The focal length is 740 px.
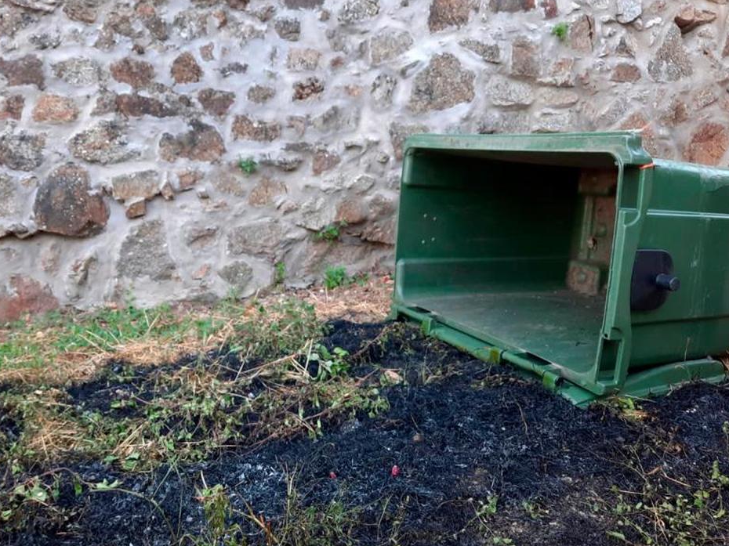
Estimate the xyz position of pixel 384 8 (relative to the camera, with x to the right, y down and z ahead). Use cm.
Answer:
(11, -146, 405)

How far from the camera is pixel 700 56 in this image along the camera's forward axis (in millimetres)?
4759

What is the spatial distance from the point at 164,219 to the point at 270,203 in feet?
1.88

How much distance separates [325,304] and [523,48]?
6.23 ft

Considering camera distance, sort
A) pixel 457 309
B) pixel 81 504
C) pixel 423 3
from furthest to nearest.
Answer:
pixel 423 3, pixel 457 309, pixel 81 504

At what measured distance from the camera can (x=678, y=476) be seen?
7.16 ft

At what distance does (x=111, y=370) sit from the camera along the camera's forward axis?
9.38ft

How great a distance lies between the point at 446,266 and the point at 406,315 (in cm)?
34

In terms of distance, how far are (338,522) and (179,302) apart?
7.38 ft

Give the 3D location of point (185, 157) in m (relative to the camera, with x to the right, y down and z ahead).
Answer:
(-0.92, -0.59, 3.74)

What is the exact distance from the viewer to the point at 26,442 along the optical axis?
7.28ft

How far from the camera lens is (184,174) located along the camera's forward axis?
375 centimetres

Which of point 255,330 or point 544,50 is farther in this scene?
point 544,50

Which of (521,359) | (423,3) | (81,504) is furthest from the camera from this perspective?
(423,3)

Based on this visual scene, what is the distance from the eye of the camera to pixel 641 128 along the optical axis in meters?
4.67

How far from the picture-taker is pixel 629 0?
14.8 ft

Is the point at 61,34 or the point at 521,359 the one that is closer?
the point at 521,359

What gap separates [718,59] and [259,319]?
342 cm

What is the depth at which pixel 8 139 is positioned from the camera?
3.43 meters

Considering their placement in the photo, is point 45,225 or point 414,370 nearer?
point 414,370

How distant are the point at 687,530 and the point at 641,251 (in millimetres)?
910

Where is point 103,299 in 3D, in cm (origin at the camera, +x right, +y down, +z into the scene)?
(-133, 14, 372)

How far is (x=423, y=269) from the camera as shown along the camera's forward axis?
3601 millimetres
